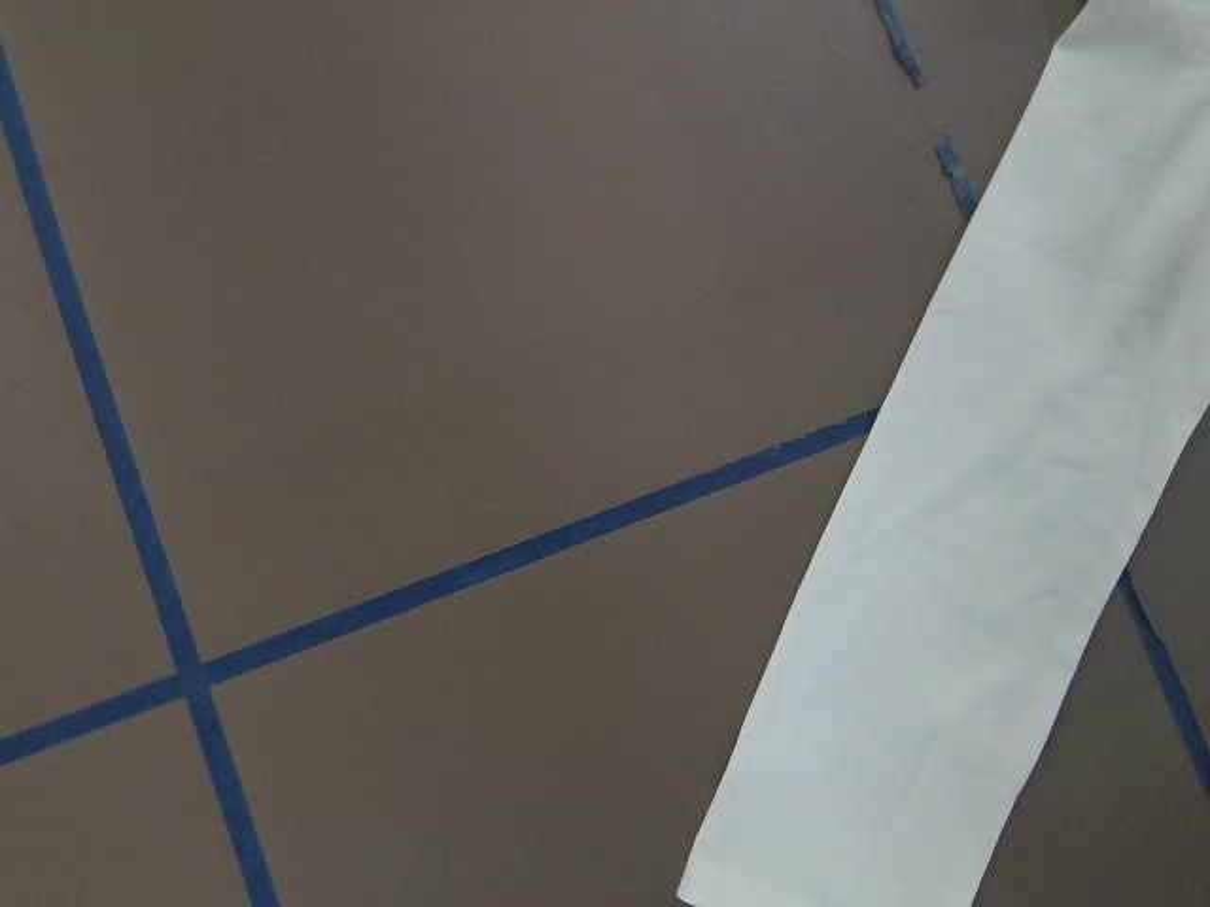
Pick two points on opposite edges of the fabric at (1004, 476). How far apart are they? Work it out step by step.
True size: about 13.2 cm
Edges: (879, 419), (1138, 539)
Size in pixels = sqrt((1138 - 879)^2 + (539 - 419)^2) = 285 px
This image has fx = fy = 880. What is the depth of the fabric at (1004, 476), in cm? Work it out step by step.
Distance from the camera = focal length * true size / size in pixels = 880 * 13.2 / 285 = 40.8 cm
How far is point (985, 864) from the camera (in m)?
0.375
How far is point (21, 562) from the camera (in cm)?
35.2
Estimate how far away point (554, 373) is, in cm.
38.6
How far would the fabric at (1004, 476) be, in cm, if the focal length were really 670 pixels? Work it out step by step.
Distance from the camera = focal length * true size / size in pixels = 670 * 13.2 / 285 = 31.0 cm
